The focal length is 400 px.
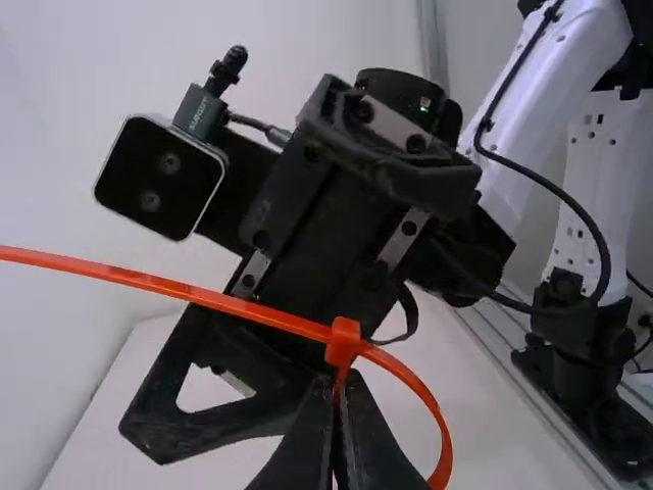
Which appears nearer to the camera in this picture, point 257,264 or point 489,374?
point 257,264

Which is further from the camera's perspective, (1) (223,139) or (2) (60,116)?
(2) (60,116)

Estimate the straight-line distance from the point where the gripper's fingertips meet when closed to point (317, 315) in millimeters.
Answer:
74

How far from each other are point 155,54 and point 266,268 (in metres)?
0.77

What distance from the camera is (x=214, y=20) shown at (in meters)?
0.75

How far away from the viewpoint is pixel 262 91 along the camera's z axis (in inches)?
32.04

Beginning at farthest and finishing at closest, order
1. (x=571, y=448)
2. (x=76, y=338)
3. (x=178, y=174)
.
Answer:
(x=76, y=338) → (x=571, y=448) → (x=178, y=174)

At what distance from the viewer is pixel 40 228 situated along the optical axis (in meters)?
0.71

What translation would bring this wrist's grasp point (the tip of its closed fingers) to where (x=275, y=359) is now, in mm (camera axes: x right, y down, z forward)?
(-23, 8, 57)

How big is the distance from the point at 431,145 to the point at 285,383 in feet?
0.32

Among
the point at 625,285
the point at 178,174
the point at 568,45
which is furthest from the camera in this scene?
the point at 625,285

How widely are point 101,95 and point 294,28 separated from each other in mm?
398

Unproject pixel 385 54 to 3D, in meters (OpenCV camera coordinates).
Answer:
(0.104, -0.404, 0.824)

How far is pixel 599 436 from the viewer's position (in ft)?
1.38

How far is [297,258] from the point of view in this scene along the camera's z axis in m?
0.17

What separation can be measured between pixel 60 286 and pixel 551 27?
2.726 feet

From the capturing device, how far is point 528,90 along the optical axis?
0.28m

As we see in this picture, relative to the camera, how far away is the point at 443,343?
2.215 ft

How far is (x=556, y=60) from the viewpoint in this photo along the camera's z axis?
0.28 m

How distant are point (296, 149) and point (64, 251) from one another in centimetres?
79.3

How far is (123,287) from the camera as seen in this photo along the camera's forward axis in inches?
36.70

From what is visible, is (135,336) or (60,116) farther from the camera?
(135,336)

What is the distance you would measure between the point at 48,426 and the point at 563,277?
29.67 inches

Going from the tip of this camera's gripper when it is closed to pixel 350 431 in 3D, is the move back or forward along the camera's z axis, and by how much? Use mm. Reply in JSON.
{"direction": "back", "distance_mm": 29}

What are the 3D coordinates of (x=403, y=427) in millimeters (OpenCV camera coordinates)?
(91, 237, 528)

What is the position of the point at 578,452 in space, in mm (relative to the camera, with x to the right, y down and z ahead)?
(268, 225, 436)

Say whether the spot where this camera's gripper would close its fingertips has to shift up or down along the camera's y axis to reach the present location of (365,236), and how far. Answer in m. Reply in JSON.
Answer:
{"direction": "up", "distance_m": 0.039}
